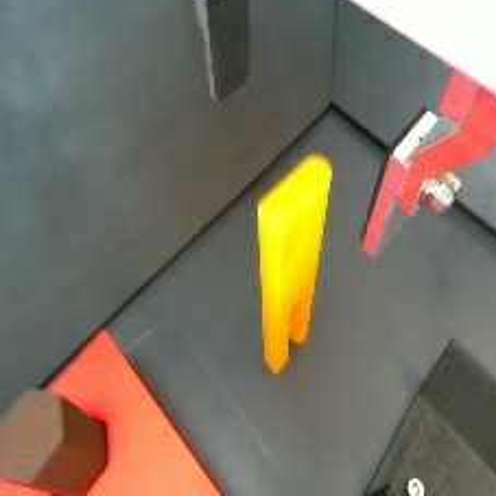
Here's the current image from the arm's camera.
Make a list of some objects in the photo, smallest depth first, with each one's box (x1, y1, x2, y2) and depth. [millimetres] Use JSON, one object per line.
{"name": "yellow plastic block", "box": [258, 155, 332, 374], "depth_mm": 152}
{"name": "brown hexagonal block", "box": [0, 389, 107, 496], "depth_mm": 157}
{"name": "red board", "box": [0, 332, 219, 496], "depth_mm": 200}

